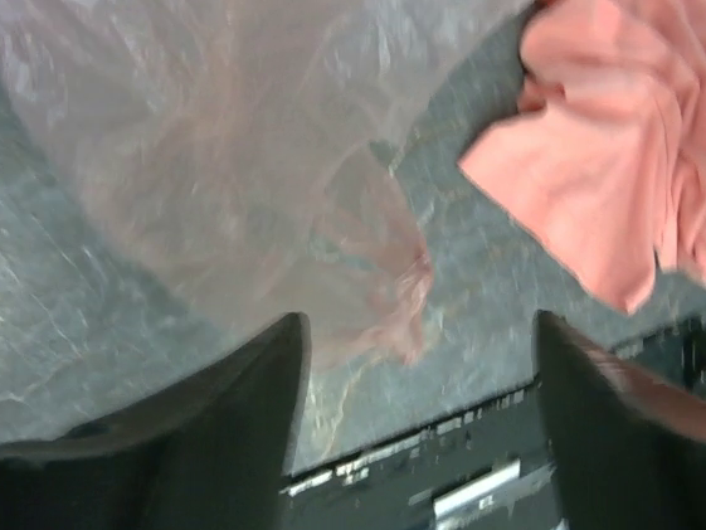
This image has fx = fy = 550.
**Question:** For this image, determine the depth of the point at x=648, y=185.
**Answer:** Around 358 mm

**Question:** Let me know the depth of the point at x=98, y=112.
**Answer:** Around 239 mm

**Question:** The point at x=244, y=403 — depth?
**Answer:** Around 107 mm

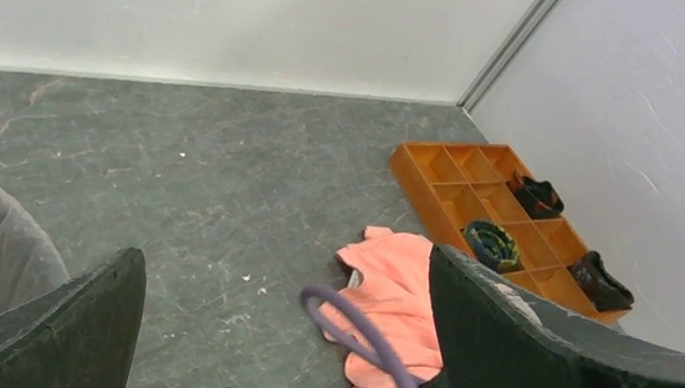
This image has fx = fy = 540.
**Question:** For this image, determine the depth of the point at x=632, y=218.
**Answer:** Around 914 mm

**Question:** Let me know the depth of the point at x=123, y=123.
**Answer:** Around 706 mm

**Question:** The point at x=114, y=238 — depth?
**Answer:** Around 591 mm

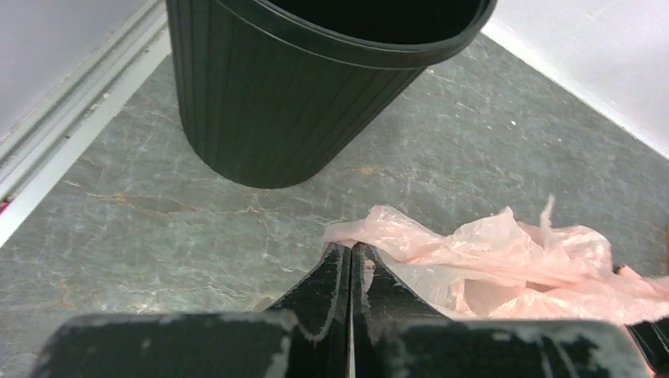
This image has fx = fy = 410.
**Question:** For this image, determine the depth of the point at x=403, y=315.
**Answer:** Around 75 mm

**Question:** Let me know the depth of the point at x=161, y=15.
**Answer:** Around 501 mm

**Question:** The point at x=5, y=368 — depth?
**Answer:** Around 330 mm

